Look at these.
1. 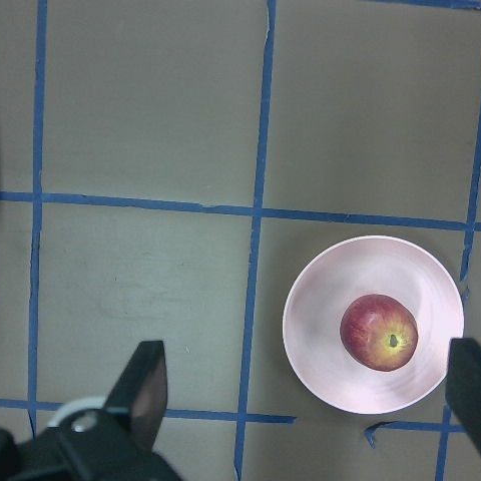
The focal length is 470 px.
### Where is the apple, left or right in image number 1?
right

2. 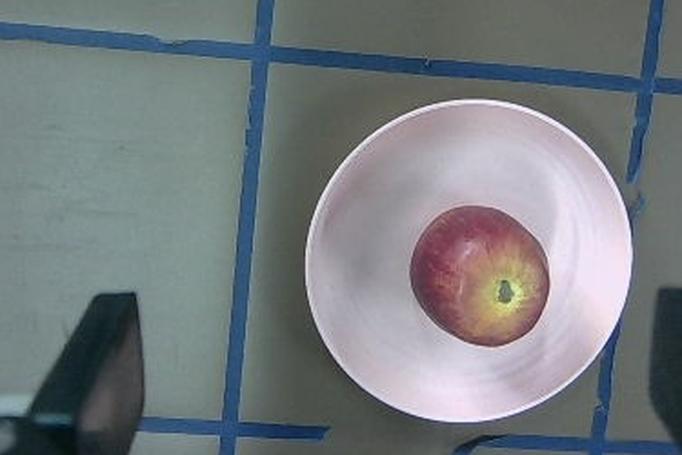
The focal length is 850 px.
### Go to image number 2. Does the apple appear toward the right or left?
right

